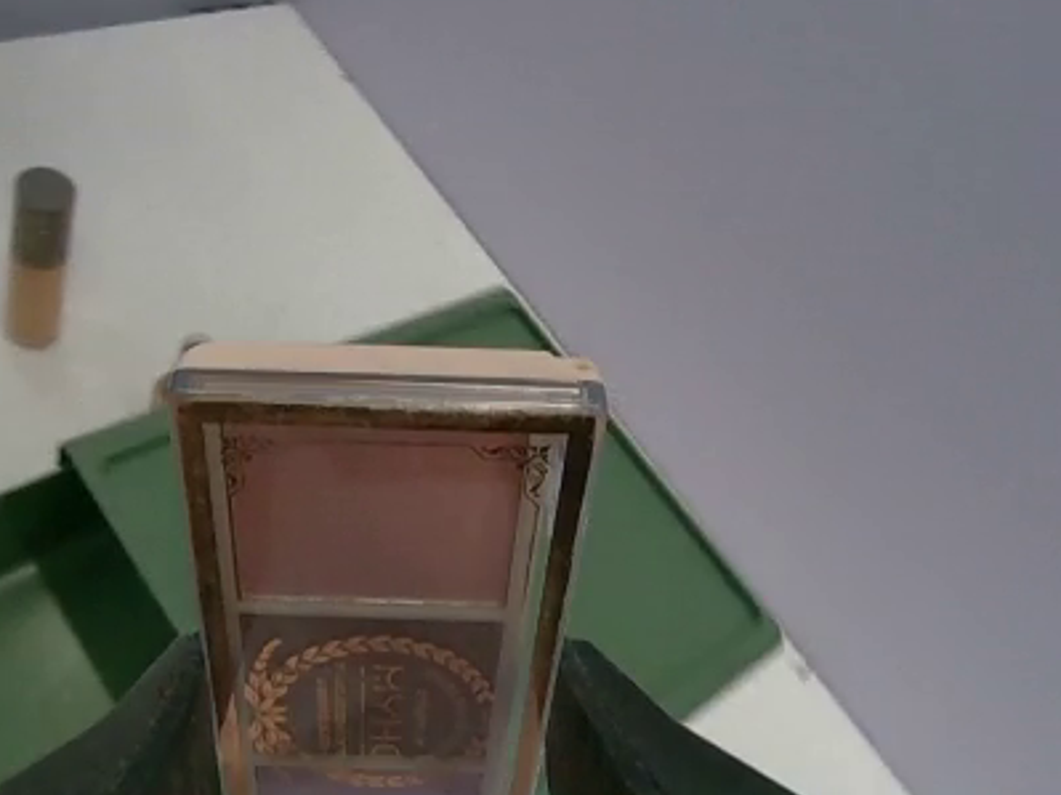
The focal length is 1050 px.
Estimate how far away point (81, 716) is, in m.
0.36
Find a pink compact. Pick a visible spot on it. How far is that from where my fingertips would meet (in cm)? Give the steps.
Where the fingertips would meet: pixel (378, 661), depth: about 14.9 cm
Pink compact: pixel (384, 495), depth: about 11.4 cm
Ahead = object depth - fingertip depth = 11.4 - 14.9 = -3.5 cm
Right of the fingertips: about 0.1 cm
Down from the fingertips: about -2.3 cm
Distance = sqrt(ahead^2 + right^2 + down^2) = sqrt((-3.5)^2 + 0.1^2 + (-2.3)^2) = 4.2 cm
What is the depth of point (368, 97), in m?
0.82
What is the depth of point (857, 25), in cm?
51.3
